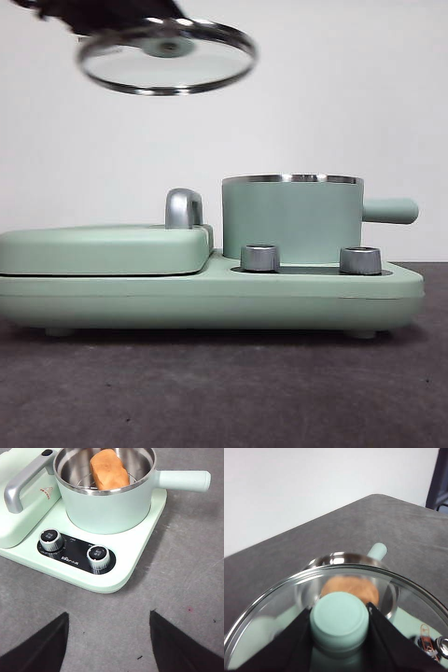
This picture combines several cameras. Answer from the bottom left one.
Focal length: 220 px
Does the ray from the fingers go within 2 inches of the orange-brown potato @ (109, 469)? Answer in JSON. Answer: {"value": false}
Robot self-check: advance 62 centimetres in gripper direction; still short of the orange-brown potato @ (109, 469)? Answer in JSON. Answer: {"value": false}
